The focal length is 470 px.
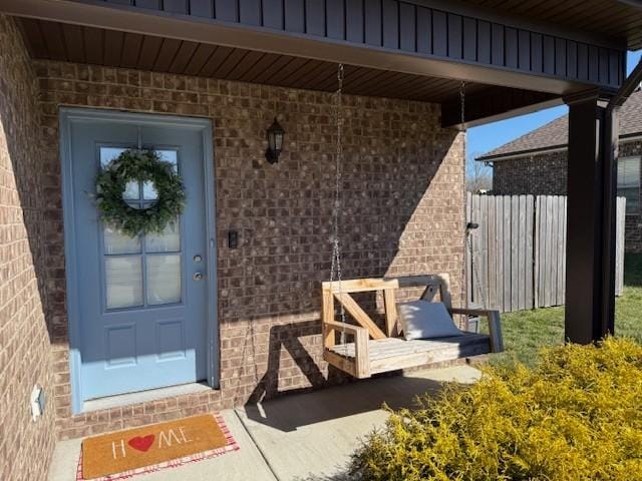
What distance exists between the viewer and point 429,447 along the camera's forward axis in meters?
1.60

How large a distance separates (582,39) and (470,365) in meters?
3.06

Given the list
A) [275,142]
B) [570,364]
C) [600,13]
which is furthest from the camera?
[275,142]

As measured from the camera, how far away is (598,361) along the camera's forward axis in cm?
236

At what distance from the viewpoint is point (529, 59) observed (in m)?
3.01

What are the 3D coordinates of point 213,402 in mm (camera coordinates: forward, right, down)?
(3744, -850, 1277)

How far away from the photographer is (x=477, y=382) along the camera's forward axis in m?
2.00

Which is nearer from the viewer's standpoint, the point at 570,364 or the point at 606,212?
the point at 570,364

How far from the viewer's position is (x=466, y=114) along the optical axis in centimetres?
446

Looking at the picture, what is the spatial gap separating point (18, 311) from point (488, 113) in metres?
3.88

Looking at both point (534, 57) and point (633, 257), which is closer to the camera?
point (534, 57)

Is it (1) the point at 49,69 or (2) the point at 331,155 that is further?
(2) the point at 331,155

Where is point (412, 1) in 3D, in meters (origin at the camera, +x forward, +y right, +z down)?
(2.58, 0.50, -1.30)

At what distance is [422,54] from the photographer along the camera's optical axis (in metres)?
2.65

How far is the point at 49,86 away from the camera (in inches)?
125

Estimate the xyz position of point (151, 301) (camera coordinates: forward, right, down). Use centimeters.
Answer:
(368, -131, 47)

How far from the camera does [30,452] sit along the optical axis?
93.7 inches

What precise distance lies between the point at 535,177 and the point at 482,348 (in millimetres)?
10590

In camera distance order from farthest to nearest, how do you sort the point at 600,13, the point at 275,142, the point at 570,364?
the point at 275,142, the point at 600,13, the point at 570,364

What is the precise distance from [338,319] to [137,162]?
212 cm

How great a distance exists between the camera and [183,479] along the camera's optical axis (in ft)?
9.30

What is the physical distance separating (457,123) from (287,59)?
1.94m

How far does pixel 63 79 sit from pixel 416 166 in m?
3.00
